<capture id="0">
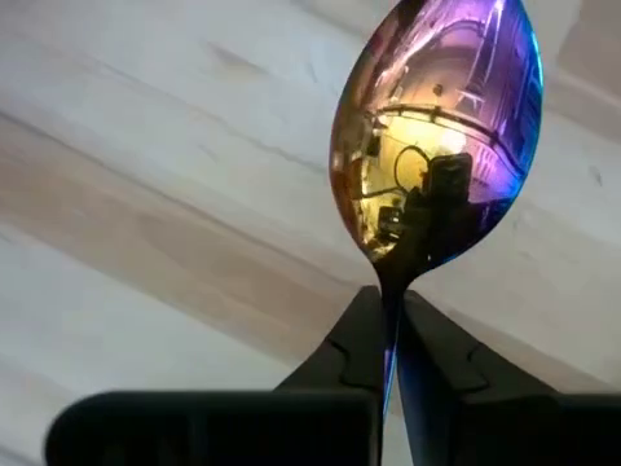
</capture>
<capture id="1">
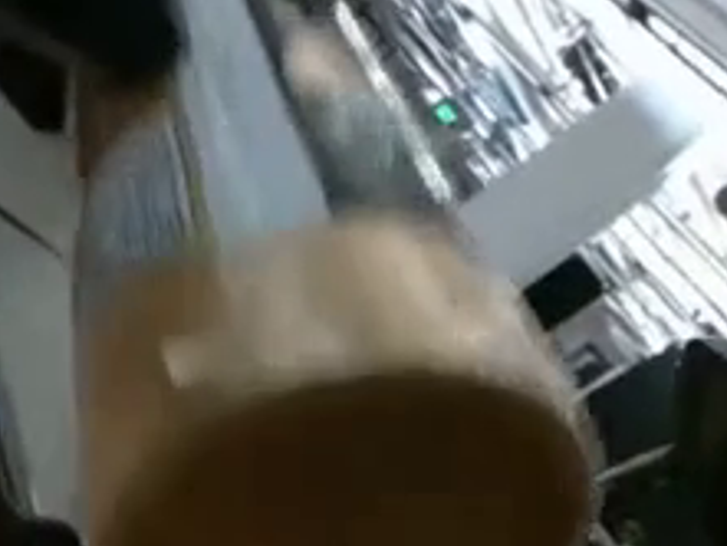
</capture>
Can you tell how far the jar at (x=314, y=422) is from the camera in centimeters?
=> The camera is 12.1 cm from the jar at (x=314, y=422).
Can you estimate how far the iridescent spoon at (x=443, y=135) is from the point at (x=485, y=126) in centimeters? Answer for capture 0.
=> 0.9 cm or so.
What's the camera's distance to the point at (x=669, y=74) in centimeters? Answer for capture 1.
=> Approximately 495.6 cm.
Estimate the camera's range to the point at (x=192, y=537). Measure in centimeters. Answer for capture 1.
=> The depth is 12.4 cm.
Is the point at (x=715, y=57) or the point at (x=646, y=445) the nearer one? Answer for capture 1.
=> The point at (x=646, y=445), it seems.
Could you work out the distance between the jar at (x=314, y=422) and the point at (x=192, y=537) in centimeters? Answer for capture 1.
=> Roughly 2.0 cm.
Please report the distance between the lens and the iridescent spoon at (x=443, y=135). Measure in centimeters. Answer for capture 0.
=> 8.6 cm.
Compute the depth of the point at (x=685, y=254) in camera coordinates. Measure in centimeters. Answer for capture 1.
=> Around 502.4 cm.
